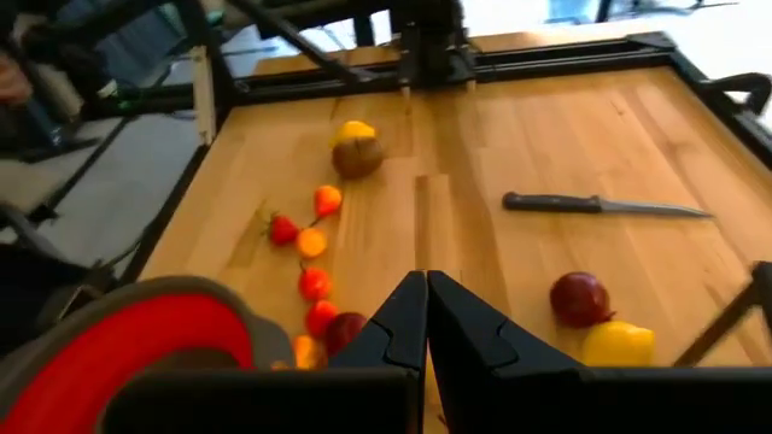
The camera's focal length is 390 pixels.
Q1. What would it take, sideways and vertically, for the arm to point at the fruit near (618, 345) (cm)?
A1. Right: 16.1cm; down: 14.1cm.

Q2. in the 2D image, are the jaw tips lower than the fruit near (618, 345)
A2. No.

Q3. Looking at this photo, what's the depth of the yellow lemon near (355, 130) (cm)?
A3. 51.7cm.

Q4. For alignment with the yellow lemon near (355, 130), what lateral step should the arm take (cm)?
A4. Left: 6.3cm.

